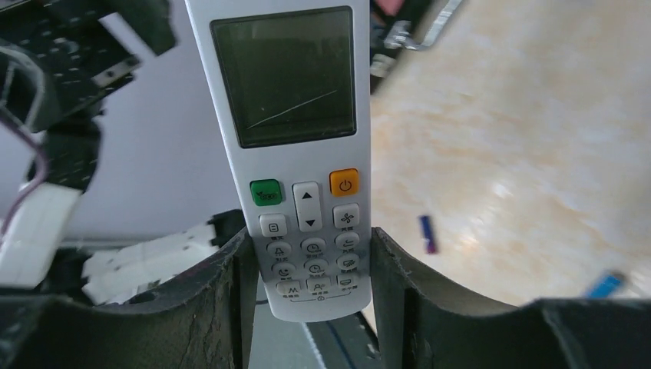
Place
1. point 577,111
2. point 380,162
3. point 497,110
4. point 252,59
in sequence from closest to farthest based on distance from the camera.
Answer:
point 252,59, point 577,111, point 497,110, point 380,162

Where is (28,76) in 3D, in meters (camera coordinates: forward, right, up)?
(0.237, -0.215, 0.079)

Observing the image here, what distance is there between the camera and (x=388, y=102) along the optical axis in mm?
450

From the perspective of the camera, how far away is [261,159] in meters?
0.103

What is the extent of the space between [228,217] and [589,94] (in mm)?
491

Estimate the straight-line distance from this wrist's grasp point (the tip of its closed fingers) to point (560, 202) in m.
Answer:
0.225

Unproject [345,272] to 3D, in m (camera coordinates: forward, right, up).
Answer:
(0.134, 0.008, -0.035)

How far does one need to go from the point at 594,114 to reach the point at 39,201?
21.68 inches

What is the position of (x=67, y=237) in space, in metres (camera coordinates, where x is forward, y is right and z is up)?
(0.762, -0.599, -0.119)

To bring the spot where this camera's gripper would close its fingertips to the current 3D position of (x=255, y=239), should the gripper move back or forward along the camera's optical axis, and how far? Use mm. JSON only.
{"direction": "back", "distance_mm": 28}

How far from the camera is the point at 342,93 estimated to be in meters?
0.096

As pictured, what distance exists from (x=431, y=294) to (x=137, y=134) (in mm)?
777

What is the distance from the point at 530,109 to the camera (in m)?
0.291

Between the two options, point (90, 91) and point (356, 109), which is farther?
point (90, 91)

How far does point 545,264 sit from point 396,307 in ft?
0.812

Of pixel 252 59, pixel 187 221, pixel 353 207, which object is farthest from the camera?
pixel 187 221

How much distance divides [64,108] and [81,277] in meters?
0.333

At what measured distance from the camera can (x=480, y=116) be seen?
1.089 feet

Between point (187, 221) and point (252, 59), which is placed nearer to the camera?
point (252, 59)

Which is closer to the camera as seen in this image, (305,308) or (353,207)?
(353,207)

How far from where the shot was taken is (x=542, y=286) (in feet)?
0.888

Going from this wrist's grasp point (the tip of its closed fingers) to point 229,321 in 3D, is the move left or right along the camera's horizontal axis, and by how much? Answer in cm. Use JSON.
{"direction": "left", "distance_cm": 2.0}

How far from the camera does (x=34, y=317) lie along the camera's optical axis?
3.3cm

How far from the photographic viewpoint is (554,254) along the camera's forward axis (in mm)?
265

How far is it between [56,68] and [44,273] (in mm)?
330

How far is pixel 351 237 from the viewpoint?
12.3 cm

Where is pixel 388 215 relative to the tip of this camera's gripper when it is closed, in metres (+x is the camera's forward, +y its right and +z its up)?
(0.281, 0.086, -0.017)
